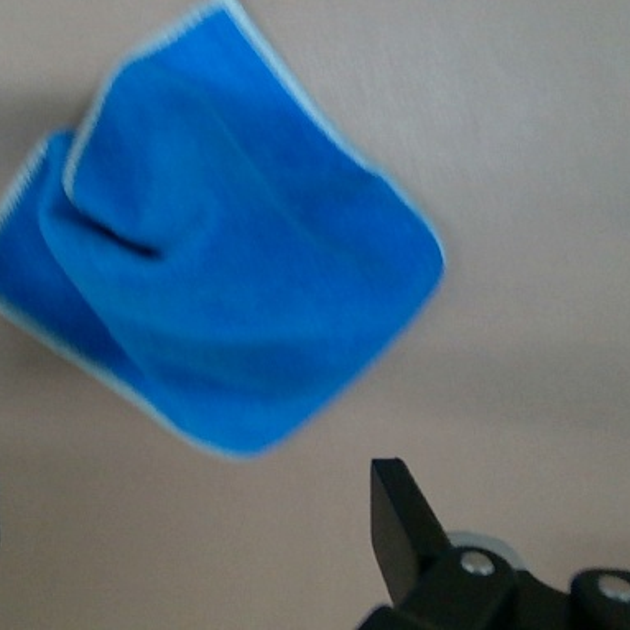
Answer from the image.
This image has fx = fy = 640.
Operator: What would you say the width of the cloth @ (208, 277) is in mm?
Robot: 149 mm
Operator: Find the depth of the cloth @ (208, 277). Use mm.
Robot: 244 mm
